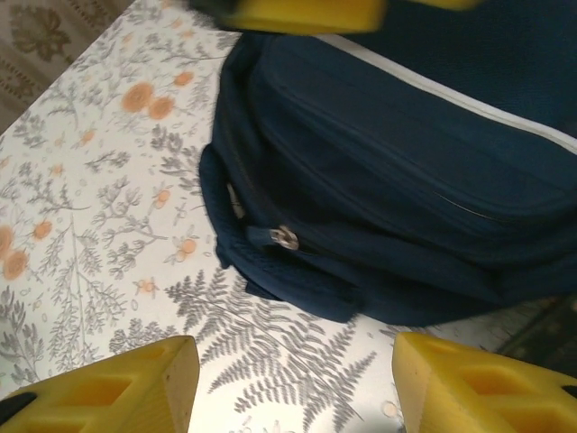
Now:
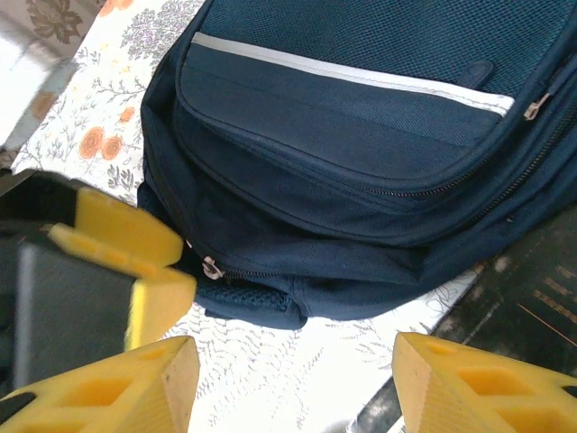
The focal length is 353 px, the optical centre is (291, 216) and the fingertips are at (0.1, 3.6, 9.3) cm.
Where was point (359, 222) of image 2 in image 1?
[439, 234]
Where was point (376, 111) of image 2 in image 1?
[476, 137]
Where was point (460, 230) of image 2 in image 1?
[537, 264]
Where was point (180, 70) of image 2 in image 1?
[269, 47]
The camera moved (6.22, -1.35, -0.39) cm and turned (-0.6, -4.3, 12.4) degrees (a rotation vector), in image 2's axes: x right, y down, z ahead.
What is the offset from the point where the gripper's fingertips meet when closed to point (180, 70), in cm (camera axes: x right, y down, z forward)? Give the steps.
Same point in image 1: (269, 47)
Lens distortion: small
Without the rotation = (269, 47) rotated by (0.6, 4.3, -12.4) degrees = (259, 49)
Disparity in x = 259 - 180 = 79 px
Pixels from centre = 259 - 291 = -32 px
Depth = (focal length * move right - pixels from centre * move ahead) / disparity = (353 * 6.22 - (-32) * (-0.39)) / 79 = (2195.66 - 12.48) / 79 = 2183.18 / 79 = 27.6 cm
Right of the camera = (x - centre x) * depth / focal length = (180 - 291) * 27.6 / 353 = -8.7 cm
Down from the camera = (y - centre y) * depth / focal length = (70 - 216) * 27.6 / 353 = -11.4 cm
From the fingertips = (right, down, depth) - fingertips = (-8.7, -11.4, 27.6) - (0.1, 3.6, 9.3) = (-8.8, -15.0, 18.3) cm
Between the fingers? no
